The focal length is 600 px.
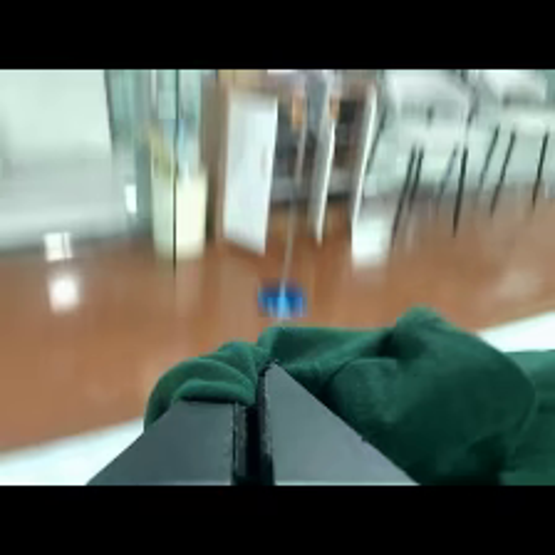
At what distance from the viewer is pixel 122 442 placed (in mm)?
893
